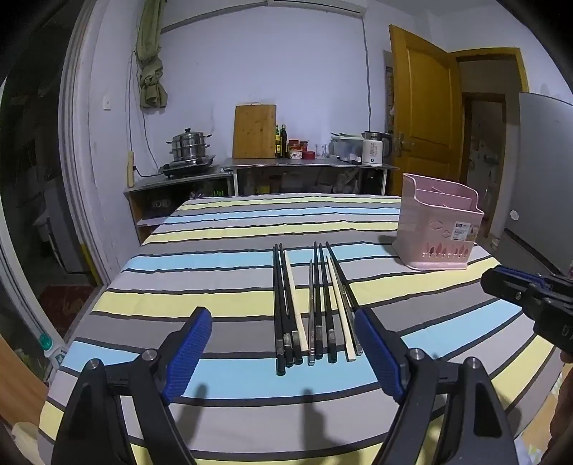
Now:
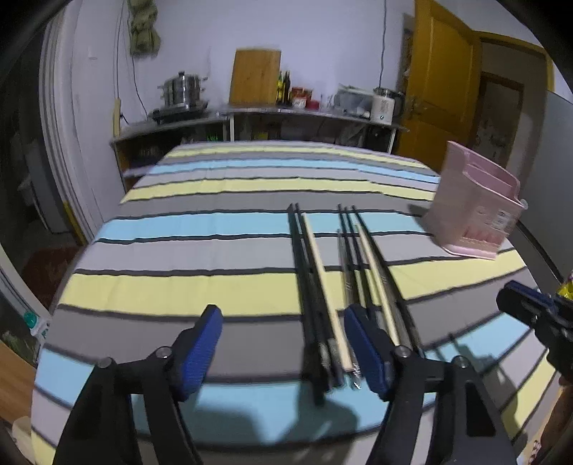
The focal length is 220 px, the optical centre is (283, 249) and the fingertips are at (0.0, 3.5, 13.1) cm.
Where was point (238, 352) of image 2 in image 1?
[226, 339]
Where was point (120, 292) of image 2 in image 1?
[144, 304]
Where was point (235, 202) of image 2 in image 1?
[233, 244]
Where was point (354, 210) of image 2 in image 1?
[327, 245]
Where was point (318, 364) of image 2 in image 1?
[282, 347]
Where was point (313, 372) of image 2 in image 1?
[279, 352]
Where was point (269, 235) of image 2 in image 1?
[257, 266]
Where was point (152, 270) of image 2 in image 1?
[169, 290]
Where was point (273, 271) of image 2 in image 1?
[257, 289]
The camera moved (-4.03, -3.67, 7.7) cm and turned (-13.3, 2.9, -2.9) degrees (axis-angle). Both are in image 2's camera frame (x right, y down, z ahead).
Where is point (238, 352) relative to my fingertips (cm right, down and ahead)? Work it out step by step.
In image 1: (226, 339)
Lens distortion: small
Without the rotation = (226, 339) rotated by (13.3, -2.9, 2.9) degrees = (215, 281)
Shift in y = 281 − 352 = -71 px
Pixels from centre = 281 − 249 = 32 px
Depth = (focal length × move down − pixels from centre × move ahead) ÷ shift = (220 × (-3.67) − 32 × 7.7) ÷ (-71) = (-807.4 − 246.4) ÷ (-71) = -1053.8 ÷ (-71) = 14.8 cm
Right of the camera ≈ -3.4 cm
Down from the camera ≈ 7.6 cm
From the fingertips = (right, down, depth) − fingertips = (-3.4, 7.6, 14.8) − (0.0, 3.5, 13.1) = (-3.4, 4.1, 1.7) cm
Between the fingers? no
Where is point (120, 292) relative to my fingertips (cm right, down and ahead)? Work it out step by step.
In image 1: (144, 304)
Lens distortion: noticeable, but triangulation still works here
Without the rotation = (144, 304) rotated by (13.3, -2.9, 2.9) degrees = (131, 245)
Shift in y = 245 − 292 = -47 px
Pixels from centre = 245 − 249 = -4 px
Depth = (focal length × move down − pixels from centre × move ahead) ÷ shift = (220 × (-3.67) − (-4) × 7.7) ÷ (-47) = (-807.4 − (-30.8)) ÷ (-47) = -776.6 ÷ (-47) = 16.5 cm
Right of the camera ≈ -15.6 cm
Down from the camera ≈ 4.1 cm
From the fingertips = (right, down, depth) − fingertips = (-15.6, 4.1, 16.5) − (0.0, 3.5, 13.1) = (-15.6, 0.6, 3.4) cm
Between the fingers? no
